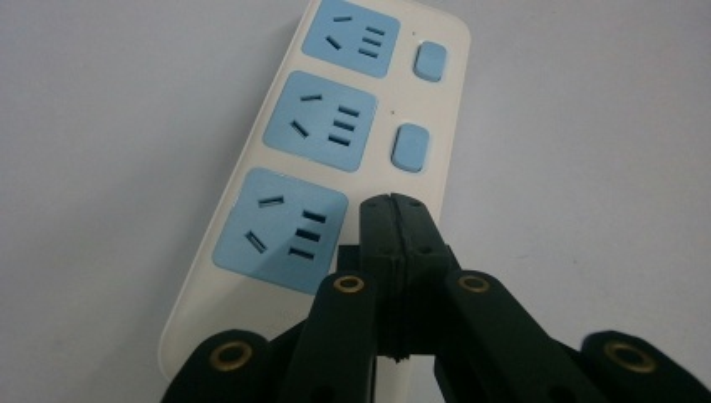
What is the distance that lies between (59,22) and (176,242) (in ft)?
0.386

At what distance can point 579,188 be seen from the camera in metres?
0.177

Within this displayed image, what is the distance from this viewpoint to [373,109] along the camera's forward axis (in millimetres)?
135

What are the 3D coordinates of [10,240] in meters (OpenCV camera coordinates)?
(-0.123, 0.014, 0.128)

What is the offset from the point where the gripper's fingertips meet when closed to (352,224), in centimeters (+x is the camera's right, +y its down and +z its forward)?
(-1.0, 0.0, 0.5)

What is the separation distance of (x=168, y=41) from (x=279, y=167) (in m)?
0.098

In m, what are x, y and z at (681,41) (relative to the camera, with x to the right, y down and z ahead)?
(0.204, -0.101, 0.227)

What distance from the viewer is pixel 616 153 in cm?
18.8

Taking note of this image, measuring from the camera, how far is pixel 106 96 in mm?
152

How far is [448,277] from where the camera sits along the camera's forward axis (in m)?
0.073

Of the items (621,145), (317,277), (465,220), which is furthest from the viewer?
(621,145)

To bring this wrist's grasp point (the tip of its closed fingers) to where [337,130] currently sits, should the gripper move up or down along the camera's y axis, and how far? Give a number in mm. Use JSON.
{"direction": "up", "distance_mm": 33}

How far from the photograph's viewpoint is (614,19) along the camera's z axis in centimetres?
22.4

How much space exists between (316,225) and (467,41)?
0.347ft

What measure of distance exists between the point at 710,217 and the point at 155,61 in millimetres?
279

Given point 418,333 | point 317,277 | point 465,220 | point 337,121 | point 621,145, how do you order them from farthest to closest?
point 621,145, point 465,220, point 337,121, point 317,277, point 418,333

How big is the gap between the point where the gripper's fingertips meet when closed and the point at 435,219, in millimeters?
22

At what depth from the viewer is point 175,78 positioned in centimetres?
16.0

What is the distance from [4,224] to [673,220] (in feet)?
0.946

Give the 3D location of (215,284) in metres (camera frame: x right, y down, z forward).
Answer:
(-0.040, 0.024, 0.105)

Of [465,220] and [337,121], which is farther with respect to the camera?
[465,220]

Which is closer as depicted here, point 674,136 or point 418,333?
point 418,333

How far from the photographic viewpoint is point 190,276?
10.5 centimetres

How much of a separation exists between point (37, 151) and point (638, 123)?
0.285 meters

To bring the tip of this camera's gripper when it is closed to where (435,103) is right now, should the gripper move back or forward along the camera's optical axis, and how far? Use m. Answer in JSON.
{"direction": "forward", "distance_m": 0.028}

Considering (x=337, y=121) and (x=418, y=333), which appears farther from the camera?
(x=337, y=121)

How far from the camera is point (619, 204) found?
0.582ft
